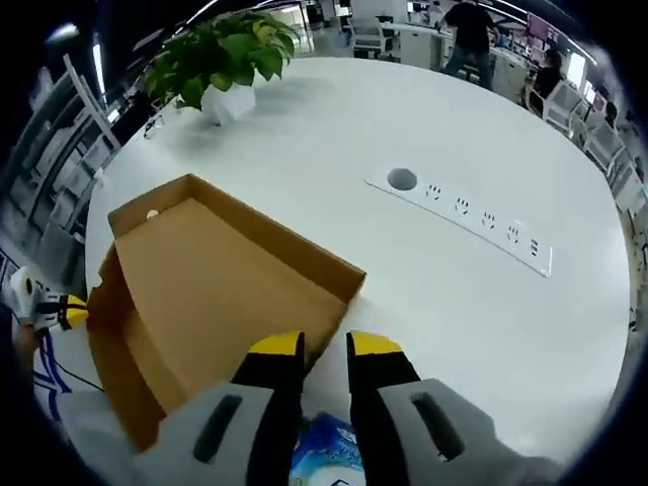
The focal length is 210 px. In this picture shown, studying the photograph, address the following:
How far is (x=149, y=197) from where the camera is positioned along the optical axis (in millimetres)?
228

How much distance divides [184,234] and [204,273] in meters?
0.077

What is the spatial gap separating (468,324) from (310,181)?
0.261 meters

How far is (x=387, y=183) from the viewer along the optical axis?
0.263 meters

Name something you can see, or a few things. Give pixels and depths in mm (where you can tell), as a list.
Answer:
- desk (333,132): 338 mm
- plant (223,56)
- box (203,284): 182 mm
- socket strip (466,218): 220 mm
- blue pack (326,451)

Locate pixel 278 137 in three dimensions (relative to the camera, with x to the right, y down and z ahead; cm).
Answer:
(-8.5, -19.0, 35.9)

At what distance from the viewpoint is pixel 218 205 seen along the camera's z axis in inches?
9.85

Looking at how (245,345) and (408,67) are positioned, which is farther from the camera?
(408,67)

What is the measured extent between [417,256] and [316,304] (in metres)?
0.115

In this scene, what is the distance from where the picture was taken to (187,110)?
0.653 metres

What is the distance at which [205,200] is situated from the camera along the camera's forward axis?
10.58 inches

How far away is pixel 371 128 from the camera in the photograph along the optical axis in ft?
1.081

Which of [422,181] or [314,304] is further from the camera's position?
[422,181]

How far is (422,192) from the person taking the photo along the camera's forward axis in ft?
0.812

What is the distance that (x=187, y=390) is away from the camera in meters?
0.103

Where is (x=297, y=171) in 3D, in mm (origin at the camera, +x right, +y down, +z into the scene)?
(-41, -99, 301)

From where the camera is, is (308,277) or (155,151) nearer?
(308,277)

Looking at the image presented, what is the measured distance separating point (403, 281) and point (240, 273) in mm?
163
